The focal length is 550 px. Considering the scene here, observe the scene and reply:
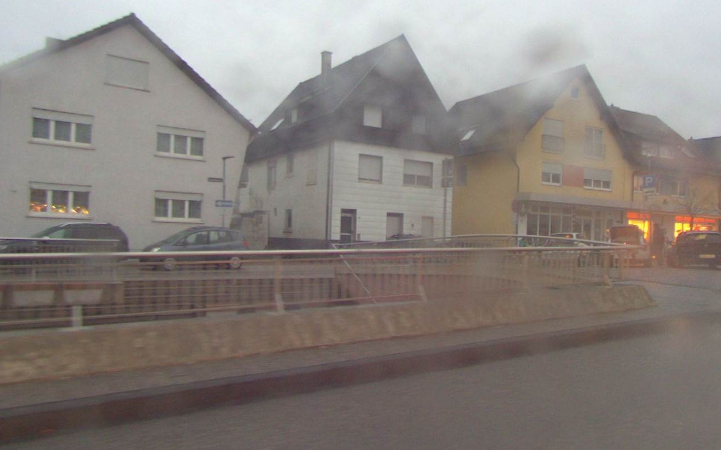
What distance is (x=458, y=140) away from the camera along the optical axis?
4049 centimetres

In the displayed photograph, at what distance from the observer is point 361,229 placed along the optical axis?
31.3 metres

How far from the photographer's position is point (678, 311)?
29.4 ft

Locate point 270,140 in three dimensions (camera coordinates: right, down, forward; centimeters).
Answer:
(-607, -546, 3689)

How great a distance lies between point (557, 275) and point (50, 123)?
65.7 feet

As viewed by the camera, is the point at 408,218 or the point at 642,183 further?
the point at 408,218

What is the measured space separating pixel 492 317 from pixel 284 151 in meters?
29.2

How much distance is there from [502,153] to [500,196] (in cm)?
274

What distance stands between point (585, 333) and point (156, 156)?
68.3ft

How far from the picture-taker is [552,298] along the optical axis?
8.36 metres

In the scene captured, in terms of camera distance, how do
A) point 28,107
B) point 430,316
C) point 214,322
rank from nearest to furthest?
point 430,316 → point 214,322 → point 28,107

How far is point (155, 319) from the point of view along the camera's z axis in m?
13.2

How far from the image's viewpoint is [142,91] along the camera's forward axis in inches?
930

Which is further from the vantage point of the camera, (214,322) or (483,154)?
(483,154)

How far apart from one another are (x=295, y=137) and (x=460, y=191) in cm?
1318

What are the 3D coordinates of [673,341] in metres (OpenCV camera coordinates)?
(4.09, 1.46, 7.31)

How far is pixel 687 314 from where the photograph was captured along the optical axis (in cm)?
888

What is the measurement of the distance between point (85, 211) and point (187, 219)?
4.24m

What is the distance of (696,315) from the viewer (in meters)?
9.06

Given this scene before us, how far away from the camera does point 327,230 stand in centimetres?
3041

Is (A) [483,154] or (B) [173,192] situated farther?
(A) [483,154]

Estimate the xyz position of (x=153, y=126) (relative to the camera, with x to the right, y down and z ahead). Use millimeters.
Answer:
(-9063, -4145, 23901)

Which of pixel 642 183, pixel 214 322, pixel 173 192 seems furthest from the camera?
pixel 642 183
